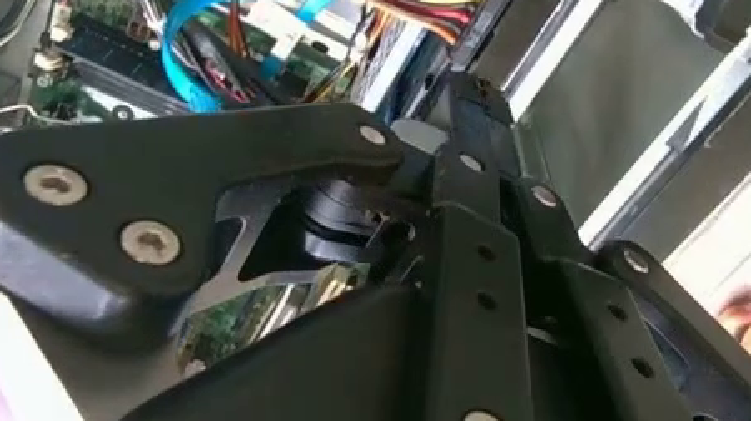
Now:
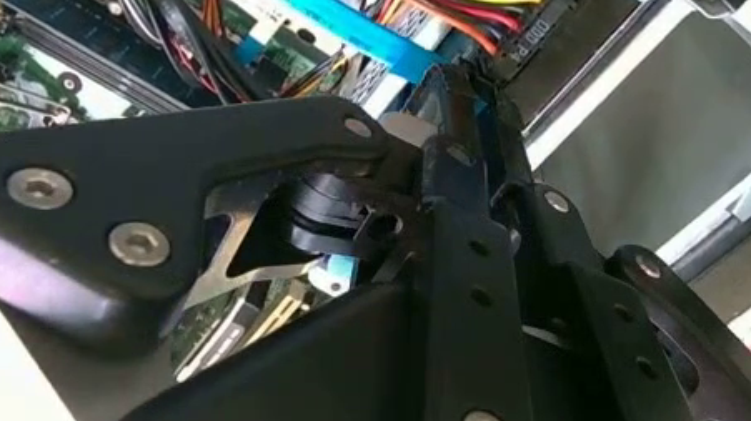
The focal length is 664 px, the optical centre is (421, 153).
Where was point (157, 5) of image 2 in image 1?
[190, 38]
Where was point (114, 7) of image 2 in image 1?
[153, 44]
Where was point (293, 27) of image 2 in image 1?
[308, 41]
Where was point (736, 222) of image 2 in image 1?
[676, 154]
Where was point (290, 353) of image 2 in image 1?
on the gripper
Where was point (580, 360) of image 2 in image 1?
on the gripper
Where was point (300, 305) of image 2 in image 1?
[345, 287]
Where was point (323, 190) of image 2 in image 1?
moved
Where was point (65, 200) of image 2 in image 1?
on the gripper
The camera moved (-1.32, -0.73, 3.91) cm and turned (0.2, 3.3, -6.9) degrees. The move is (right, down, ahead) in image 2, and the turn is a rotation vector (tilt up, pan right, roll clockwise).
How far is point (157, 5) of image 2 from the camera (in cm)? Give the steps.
Match in image 1: (190, 38)
Lens distortion: small
Without the rotation = (190, 38) rotated by (-0.2, -3.3, 6.9) degrees = (162, 8)
Parallax in x = 162 - 157 = 5 px, too small to triangulate
Depth by eye ≈ 23.8 cm
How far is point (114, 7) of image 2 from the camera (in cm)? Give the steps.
Match in image 1: (153, 44)
Lens distortion: small
Without the rotation = (153, 44) rotated by (-0.2, -3.3, 6.9) degrees = (123, 9)
Parallax in x = 123 - 114 = 9 px, too small to triangulate
Depth by eye ≈ 28.4 cm
